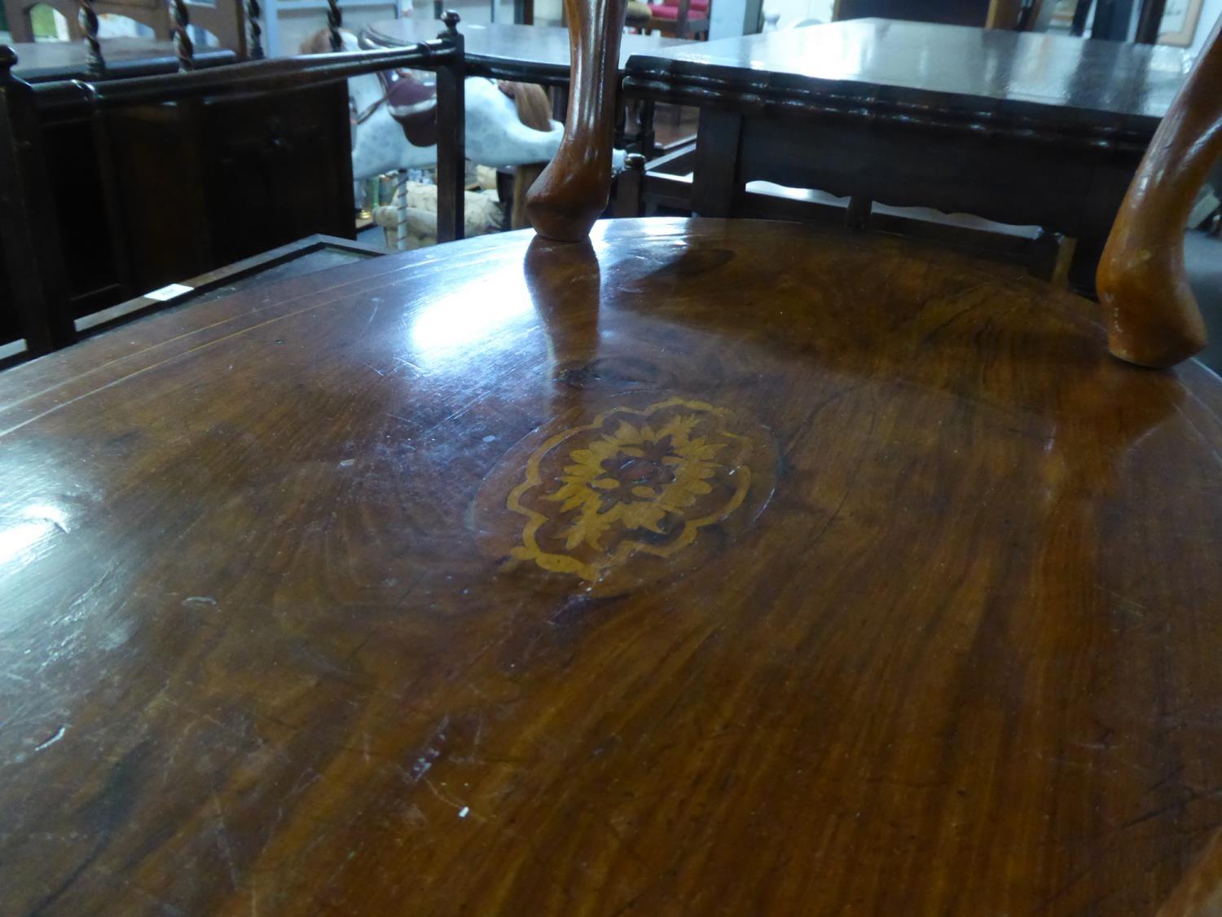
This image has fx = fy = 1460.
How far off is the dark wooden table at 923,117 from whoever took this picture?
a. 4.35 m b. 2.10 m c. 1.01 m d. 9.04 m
b
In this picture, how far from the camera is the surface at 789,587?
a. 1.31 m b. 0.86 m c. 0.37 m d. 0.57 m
a
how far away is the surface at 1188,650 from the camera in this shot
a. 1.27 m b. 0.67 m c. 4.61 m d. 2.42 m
a
